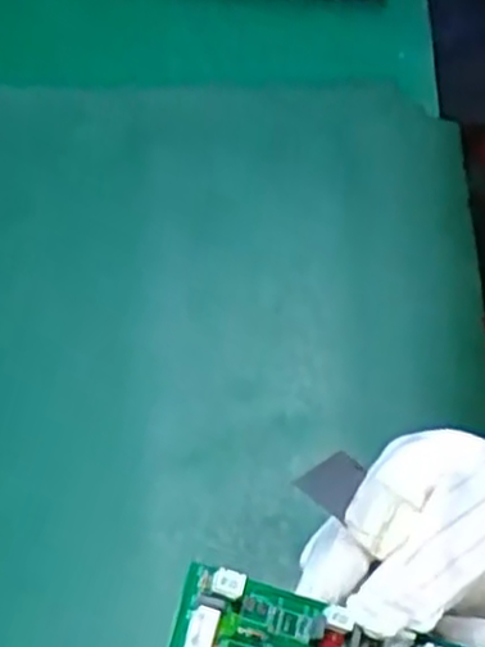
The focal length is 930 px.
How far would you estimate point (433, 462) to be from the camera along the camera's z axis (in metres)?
0.306

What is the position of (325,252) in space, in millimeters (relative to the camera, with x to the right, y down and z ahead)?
(41, -34, 457)

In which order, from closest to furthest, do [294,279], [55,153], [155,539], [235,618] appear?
[235,618] → [155,539] → [294,279] → [55,153]

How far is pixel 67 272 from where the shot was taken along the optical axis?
44.7cm

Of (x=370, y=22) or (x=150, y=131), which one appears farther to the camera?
(x=370, y=22)

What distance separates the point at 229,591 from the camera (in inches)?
10.29

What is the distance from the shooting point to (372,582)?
0.278 metres

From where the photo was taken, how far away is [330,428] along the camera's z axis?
1.304 ft

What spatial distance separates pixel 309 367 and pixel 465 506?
13.8 cm

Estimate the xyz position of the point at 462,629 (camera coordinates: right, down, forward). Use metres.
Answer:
(0.071, 0.098, 0.287)

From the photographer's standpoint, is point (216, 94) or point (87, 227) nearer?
point (87, 227)

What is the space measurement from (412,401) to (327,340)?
0.159 ft

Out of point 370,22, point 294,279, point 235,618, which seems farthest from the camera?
point 370,22

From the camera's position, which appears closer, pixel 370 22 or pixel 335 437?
pixel 335 437

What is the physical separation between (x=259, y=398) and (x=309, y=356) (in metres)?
0.031

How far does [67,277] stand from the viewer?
446mm

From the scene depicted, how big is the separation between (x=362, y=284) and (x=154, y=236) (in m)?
0.101

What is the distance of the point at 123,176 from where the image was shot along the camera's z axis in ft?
1.591

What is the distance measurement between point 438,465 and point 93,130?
0.959ft

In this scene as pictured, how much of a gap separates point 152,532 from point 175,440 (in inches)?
1.63

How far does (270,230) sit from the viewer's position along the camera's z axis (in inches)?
18.28

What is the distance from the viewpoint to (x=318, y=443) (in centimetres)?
39.3

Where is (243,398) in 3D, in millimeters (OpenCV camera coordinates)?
(1, 33, 405)
